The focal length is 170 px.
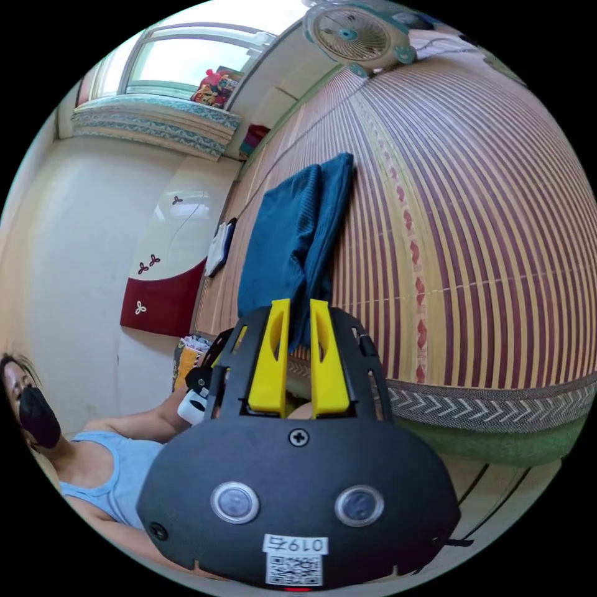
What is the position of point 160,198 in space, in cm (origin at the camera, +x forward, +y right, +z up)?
(113.4, -128.2, 97.4)

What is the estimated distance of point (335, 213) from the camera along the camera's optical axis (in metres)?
0.24

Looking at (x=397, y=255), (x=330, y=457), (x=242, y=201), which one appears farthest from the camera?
(x=242, y=201)

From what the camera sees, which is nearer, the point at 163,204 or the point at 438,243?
the point at 438,243

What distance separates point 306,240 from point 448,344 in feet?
0.79

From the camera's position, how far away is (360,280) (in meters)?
0.21

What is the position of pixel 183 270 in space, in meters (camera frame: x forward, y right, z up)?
(1.193, -0.918, 0.266)

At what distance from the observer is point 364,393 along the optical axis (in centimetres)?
6.2

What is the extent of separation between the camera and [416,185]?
14.6 centimetres

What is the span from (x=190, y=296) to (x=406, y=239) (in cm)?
142.5

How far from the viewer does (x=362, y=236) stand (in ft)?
0.70

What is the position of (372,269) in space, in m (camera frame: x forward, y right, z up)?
(0.193, 0.087, 0.040)

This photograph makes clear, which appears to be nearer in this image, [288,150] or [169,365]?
[288,150]

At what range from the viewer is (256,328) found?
92mm

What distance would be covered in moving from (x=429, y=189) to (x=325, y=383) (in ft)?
0.70

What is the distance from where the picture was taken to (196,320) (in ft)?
3.99

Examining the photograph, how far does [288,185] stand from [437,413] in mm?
490

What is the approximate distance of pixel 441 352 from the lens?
11.4 cm

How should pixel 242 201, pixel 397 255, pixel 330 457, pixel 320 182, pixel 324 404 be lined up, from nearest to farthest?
pixel 330 457
pixel 324 404
pixel 397 255
pixel 320 182
pixel 242 201

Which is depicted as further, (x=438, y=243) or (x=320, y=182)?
(x=320, y=182)

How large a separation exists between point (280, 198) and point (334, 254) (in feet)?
0.86

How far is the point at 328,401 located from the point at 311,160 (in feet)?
1.70

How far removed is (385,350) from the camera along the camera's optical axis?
16.3 centimetres
